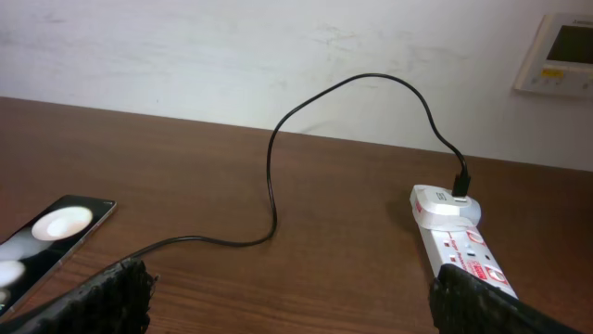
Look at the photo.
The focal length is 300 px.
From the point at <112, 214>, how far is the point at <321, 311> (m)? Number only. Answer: 0.272
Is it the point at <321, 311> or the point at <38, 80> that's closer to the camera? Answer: point at <321, 311>
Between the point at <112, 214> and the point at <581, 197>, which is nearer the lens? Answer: point at <112, 214>
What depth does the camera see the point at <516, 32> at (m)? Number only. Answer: 0.509
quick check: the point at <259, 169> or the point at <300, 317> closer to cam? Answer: point at <300, 317>
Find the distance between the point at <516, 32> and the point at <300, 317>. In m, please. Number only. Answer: 0.575
